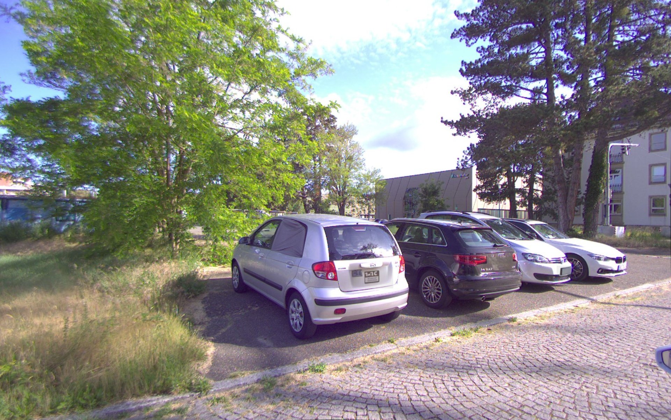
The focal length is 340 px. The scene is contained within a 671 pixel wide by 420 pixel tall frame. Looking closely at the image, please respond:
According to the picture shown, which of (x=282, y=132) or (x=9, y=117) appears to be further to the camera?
(x=282, y=132)

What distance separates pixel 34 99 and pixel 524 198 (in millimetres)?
46252

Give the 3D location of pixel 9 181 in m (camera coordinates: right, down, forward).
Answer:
(-5.66, -0.52, 5.92)

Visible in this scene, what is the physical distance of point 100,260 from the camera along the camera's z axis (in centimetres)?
737

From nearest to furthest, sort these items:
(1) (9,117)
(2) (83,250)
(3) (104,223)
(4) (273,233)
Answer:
(4) (273,233) < (3) (104,223) < (1) (9,117) < (2) (83,250)

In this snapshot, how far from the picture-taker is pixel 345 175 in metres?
47.8

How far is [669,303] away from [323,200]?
133 ft

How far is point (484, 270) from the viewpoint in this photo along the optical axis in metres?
5.50

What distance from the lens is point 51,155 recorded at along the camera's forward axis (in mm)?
5740

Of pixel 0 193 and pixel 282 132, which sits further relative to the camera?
pixel 0 193

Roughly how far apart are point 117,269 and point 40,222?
26.9 feet

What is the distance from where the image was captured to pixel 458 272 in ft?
18.0

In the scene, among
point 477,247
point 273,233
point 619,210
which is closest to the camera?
point 273,233

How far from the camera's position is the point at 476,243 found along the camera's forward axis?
19.0 ft

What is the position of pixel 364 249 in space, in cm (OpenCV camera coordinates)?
(38, 52, 501)

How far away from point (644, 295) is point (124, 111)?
36.9ft

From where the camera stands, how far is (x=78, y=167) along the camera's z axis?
6341mm

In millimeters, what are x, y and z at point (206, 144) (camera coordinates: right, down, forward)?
(-2346, -1170, 6120)

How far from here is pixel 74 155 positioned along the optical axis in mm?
6602

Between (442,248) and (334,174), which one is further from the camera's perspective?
(334,174)

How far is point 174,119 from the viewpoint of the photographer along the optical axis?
5.61 m

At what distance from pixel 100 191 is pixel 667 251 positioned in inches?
822

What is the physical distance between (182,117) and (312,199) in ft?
150
